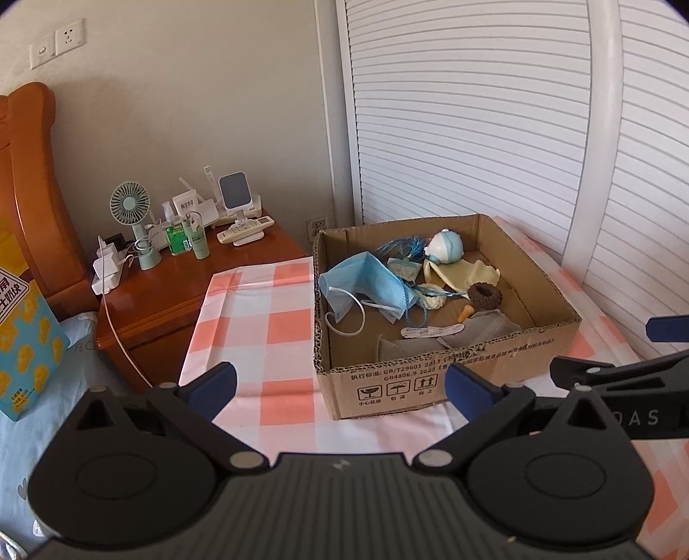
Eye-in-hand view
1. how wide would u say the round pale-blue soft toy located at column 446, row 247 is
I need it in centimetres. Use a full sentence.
The round pale-blue soft toy located at column 446, row 247 is approximately 5.5 centimetres in width.
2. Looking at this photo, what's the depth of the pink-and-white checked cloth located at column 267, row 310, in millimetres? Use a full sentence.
From the lens, the pink-and-white checked cloth located at column 267, row 310 is about 424 millimetres away.
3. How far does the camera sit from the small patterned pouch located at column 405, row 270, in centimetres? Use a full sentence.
From where the picture was taken, the small patterned pouch located at column 405, row 270 is about 39.6 centimetres away.
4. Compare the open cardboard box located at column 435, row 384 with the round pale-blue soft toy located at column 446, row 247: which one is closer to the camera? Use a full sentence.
Of the open cardboard box located at column 435, row 384 and the round pale-blue soft toy located at column 446, row 247, the shallower in depth is the open cardboard box.
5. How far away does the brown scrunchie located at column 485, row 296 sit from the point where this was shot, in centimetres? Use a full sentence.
The distance from the camera to the brown scrunchie located at column 485, row 296 is 33.8 centimetres.
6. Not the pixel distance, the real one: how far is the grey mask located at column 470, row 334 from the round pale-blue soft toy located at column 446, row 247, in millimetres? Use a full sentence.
The Euclidean distance from the grey mask located at column 470, row 334 to the round pale-blue soft toy located at column 446, row 247 measures 151 millimetres.
